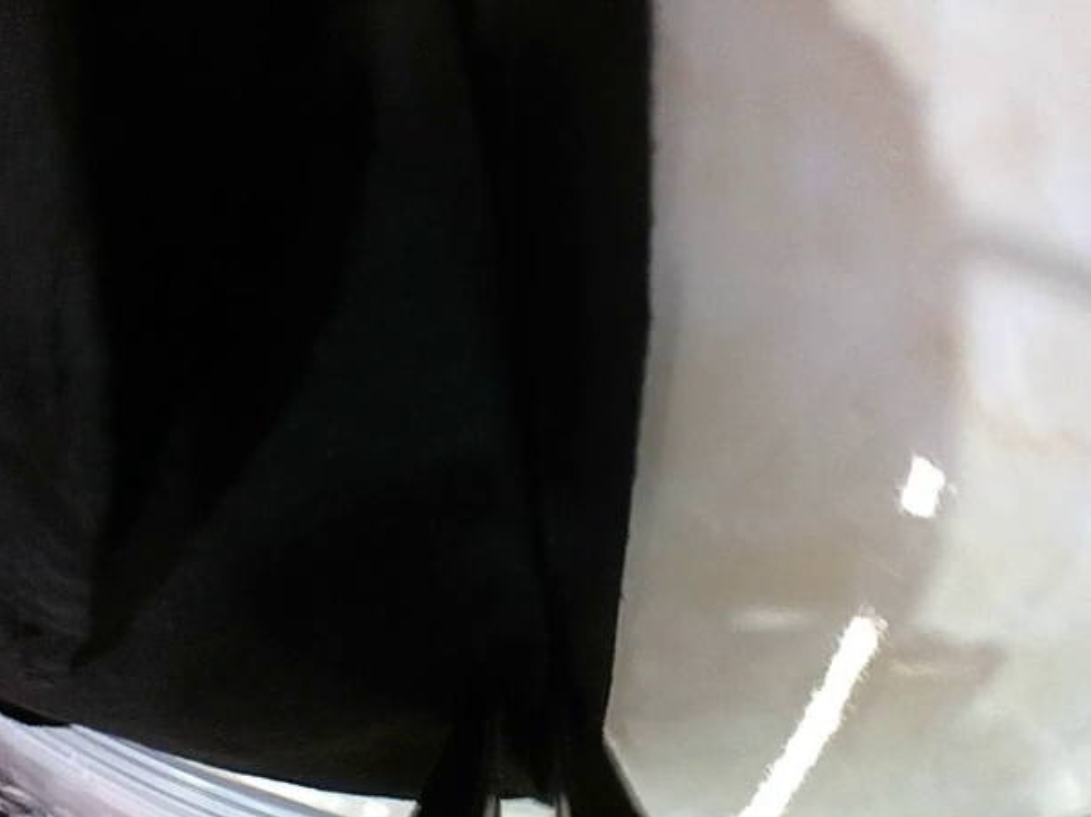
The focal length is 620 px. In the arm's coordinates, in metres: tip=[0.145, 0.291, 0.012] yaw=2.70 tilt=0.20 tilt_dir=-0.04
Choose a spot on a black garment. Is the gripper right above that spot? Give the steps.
Black garment: pixel (292, 245)
Spot straight below the gripper: (525, 717)
Offset right in the picture ≈ -0.021 m
Offset up in the picture ≈ 0.077 m
Picture right, in the arm's axes = (cos(yaw), sin(yaw)) = (cos(2.70), sin(2.70)) = (-0.904, 0.427)
Picture up, in the arm's axes = (-sin(yaw), cos(yaw)) = (-0.427, -0.904)
Move = offset right × picture right + offset up × picture up = -0.021 × (-0.904, 0.427) + 0.077 × (-0.427, -0.904) = (-0.014, -0.079) m
Goal = tip + move = (0.145, 0.291) + (-0.014, -0.079) = (0.131, 0.212) m
Length of the move = √((-0.014)² + (-0.079)²) = 0.080 m
Lined up (within 0.02 m)? 0.080 ≥ 0.02, so no
